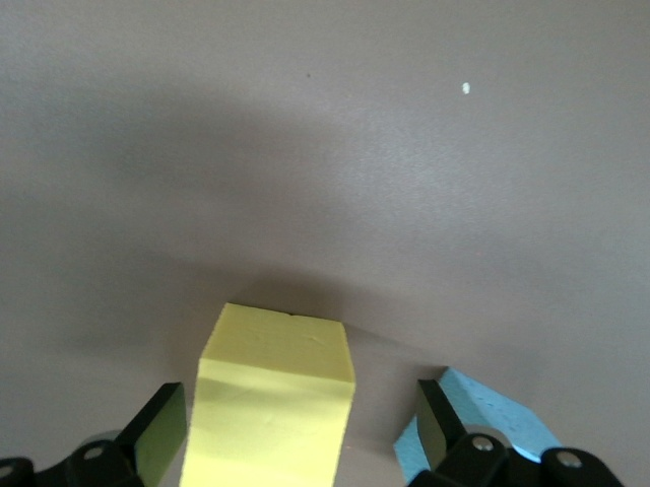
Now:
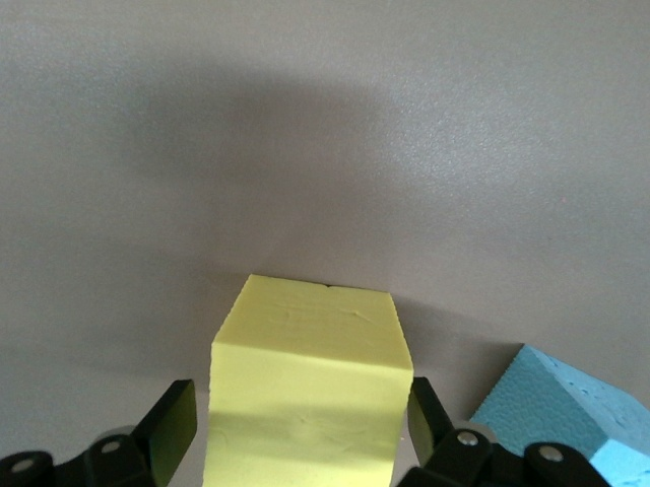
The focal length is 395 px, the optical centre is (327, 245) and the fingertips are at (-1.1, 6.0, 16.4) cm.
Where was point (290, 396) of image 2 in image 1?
[259, 403]
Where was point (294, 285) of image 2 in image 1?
[263, 313]
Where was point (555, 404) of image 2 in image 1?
[465, 413]
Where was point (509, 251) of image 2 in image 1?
[437, 291]
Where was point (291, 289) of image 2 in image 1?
[261, 317]
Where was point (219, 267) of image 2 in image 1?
[199, 295]
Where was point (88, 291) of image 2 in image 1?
[81, 312]
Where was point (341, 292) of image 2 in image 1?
[302, 320]
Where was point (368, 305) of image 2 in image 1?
[323, 332]
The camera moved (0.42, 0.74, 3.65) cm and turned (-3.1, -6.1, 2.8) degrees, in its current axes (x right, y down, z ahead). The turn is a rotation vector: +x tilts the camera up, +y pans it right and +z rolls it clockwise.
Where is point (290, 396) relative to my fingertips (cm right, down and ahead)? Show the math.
Match in image 1: (259, 403)
Lens distortion: small
Corrected for the turn = (259, 403) rotated by (3.1, 6.1, -2.8) degrees = (310, 379)
Parallax in x = 310 - 290 = 20 px
Pixels from centre = 310 - 327 = -17 px
Depth = (focal length * move right - pixels from centre * move ahead) / parallax = (395 * 0.42 - (-17) * 3.65) / 20 = (165.9 - (-62.05)) / 20 = 227.95 / 20 = 11.4 cm
Right of the camera = (x - centre x) * depth / focal length = (290 - 327) * 11.4 / 395 = -1.1 cm
Down from the camera = (y - centre y) * depth / focal length = (396 - 245) * 11.4 / 395 = 4.4 cm
Offset = (right, down, depth) - fingertips = (-1.1, 4.4, 11.4) - (-1.1, 6.0, 16.4) = (0.0, -1.6, -5.0) cm
Between the fingers? no
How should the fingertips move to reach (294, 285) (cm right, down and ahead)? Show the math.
Match in image 1: (263, 313)
Lens distortion: small
Corrected for the turn = (263, 313) rotated by (3.1, 6.1, -2.8) degrees = (309, 293)
Parallax in x = 309 - 294 = 15 px
Pixels from centre = 309 - 327 = -18 px
Depth = (focal length * move right - pixels from centre * move ahead) / parallax = (395 * 0.42 - (-18) * 3.65) / 15 = (165.9 - (-65.7)) / 15 = 231.6 / 15 = 15.4 cm
Right of the camera = (x - centre x) * depth / focal length = (294 - 327) * 15.4 / 395 = -1.3 cm
Down from the camera = (y - centre y) * depth / focal length = (285 - 245) * 15.4 / 395 = 1.6 cm
Offset = (right, down, depth) - fingertips = (-1.3, 1.6, 15.4) - (-1.1, 6.0, 16.4) = (-0.2, -4.4, -1.0) cm
Between the fingers? no
